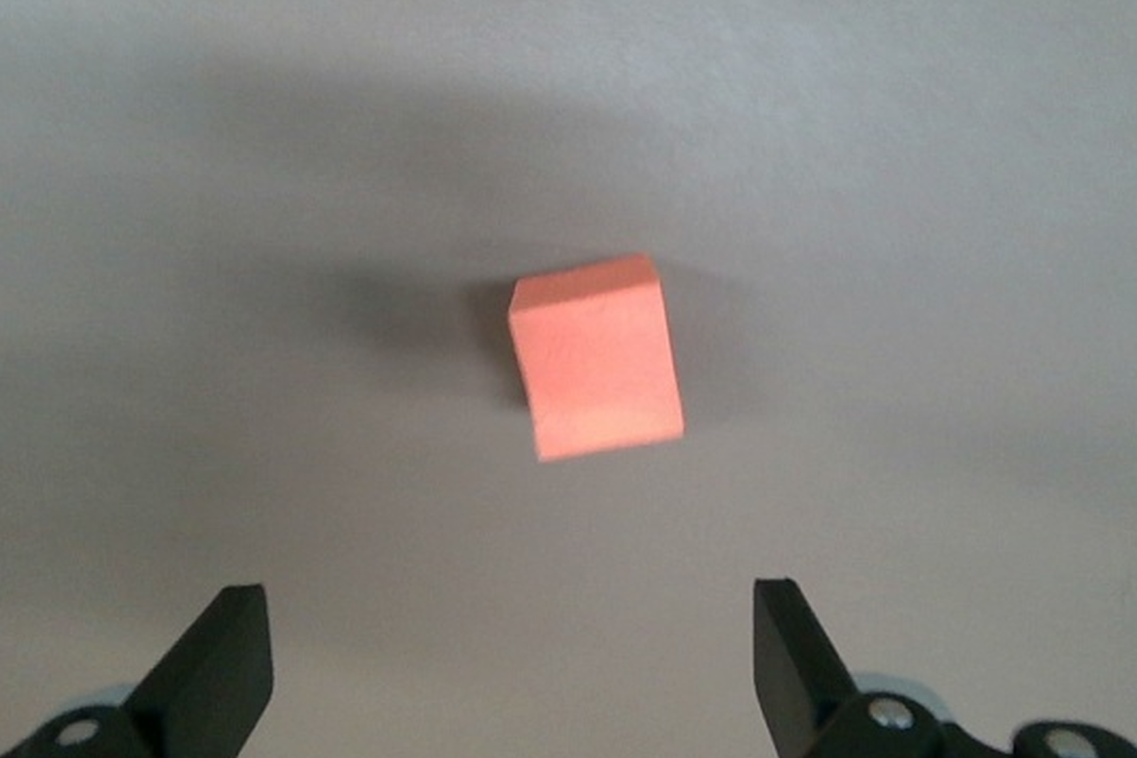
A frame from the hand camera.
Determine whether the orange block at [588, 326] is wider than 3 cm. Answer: Yes.
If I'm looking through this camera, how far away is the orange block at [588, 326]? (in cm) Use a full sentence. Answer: The depth of the orange block at [588, 326] is 32.0 cm.
